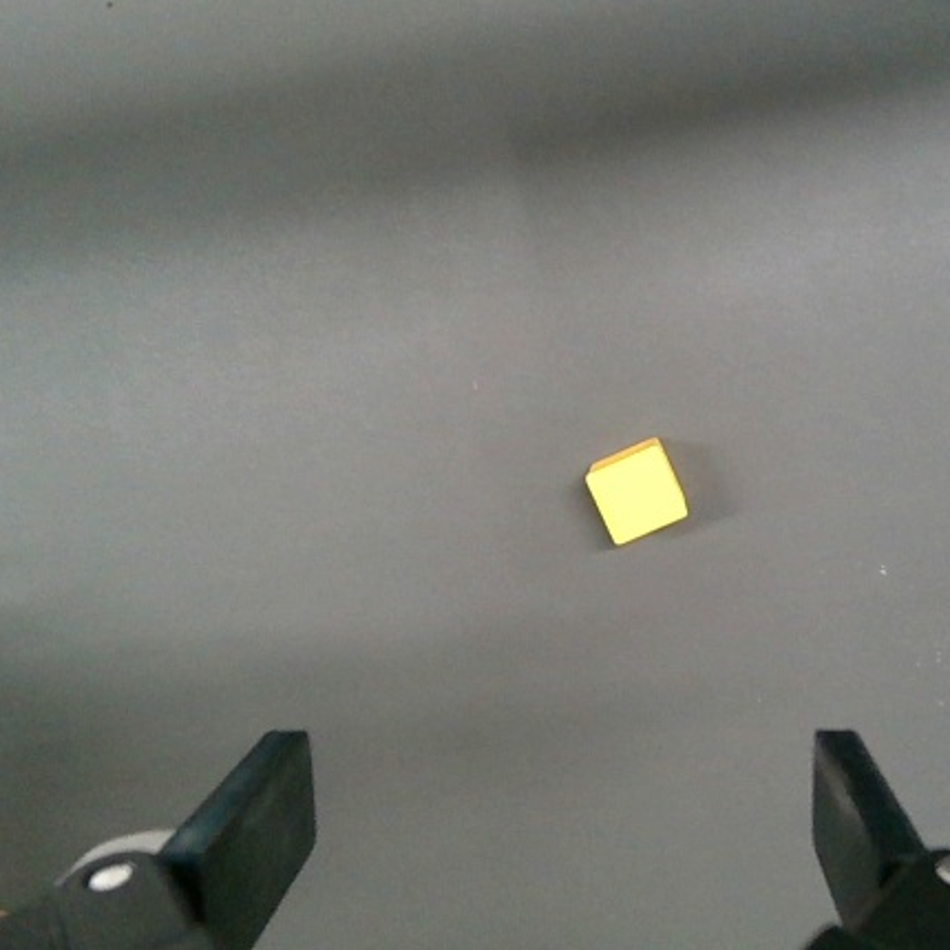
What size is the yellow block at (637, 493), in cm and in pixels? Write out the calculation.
Actual span ≈ 5.2 cm
Endpoints: (620, 454), (653, 528)
Span in the image = √((653 − 620)² + (528 − 454)²) = 81 px
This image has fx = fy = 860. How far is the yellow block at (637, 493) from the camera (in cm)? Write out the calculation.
Distance = focal length × actual span ÷ span in the image = 860 × 5.2 ÷ 81 = 55.2 cm
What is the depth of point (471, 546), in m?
0.61
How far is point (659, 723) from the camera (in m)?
0.62
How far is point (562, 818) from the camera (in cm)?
63.0
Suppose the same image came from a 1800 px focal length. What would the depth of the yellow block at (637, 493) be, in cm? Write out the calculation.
Distance = focal length × actual span ÷ span in the image = 1800 × 5.2 ÷ 81 = 115.6 cm
